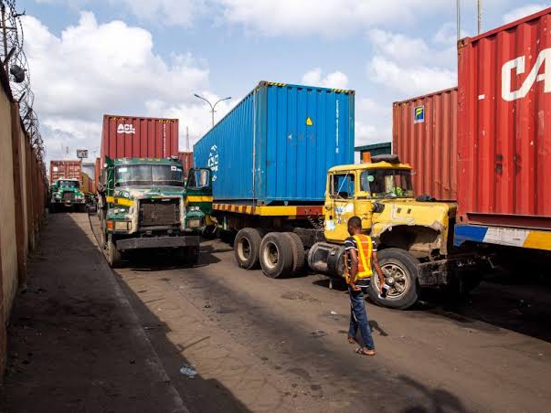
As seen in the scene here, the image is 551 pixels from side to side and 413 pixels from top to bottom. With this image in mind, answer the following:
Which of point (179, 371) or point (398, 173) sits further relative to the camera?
point (398, 173)

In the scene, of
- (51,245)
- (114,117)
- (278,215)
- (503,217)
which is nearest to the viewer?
(503,217)

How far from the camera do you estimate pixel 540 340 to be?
18.1 feet

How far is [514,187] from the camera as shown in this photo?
16.6 ft

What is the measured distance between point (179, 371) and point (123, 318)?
171 cm

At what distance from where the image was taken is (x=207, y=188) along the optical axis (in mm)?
11176

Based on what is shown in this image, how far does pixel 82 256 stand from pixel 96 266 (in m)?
1.40

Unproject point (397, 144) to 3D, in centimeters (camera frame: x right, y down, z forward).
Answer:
(304, -154, 1126)

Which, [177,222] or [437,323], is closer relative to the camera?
[437,323]

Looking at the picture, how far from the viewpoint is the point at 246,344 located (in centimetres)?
521

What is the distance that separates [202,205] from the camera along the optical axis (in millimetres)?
11095

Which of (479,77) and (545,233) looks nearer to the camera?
(545,233)

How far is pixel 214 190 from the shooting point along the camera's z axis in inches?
560

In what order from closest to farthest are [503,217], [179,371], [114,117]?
[179,371] → [503,217] → [114,117]

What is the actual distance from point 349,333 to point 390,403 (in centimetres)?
146

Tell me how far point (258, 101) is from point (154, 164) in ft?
10.1

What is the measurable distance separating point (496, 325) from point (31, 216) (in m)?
9.88

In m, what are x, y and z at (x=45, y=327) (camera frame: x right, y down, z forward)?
(-2.67, 1.40, 5.14)

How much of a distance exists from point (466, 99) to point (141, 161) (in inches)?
294

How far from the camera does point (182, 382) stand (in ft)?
13.5

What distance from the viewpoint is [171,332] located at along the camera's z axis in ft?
18.4

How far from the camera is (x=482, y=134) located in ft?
17.8

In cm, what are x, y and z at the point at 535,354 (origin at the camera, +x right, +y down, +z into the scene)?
(284, 162, 498)
